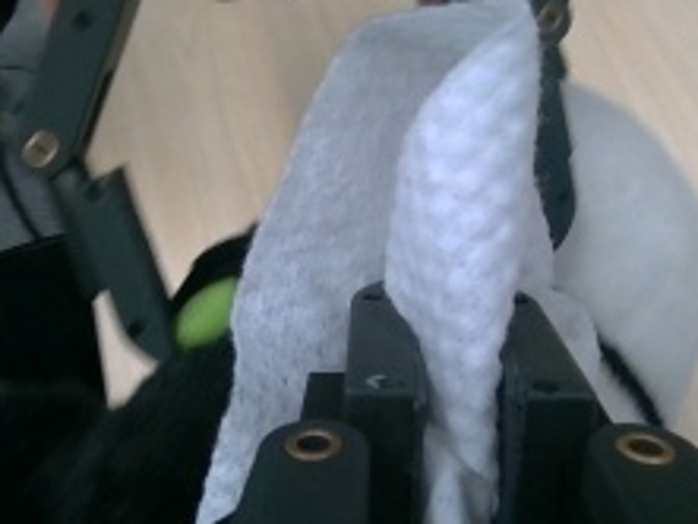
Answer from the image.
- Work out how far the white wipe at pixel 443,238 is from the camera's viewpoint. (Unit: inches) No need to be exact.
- approx. 3 in
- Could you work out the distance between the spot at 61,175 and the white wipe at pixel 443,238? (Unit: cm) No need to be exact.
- approx. 8 cm
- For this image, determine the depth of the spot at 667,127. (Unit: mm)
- approx. 308 mm
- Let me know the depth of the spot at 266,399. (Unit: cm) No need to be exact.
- approx. 11 cm
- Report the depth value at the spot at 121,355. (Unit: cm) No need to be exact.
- approx. 29 cm
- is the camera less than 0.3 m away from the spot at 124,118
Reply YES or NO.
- NO
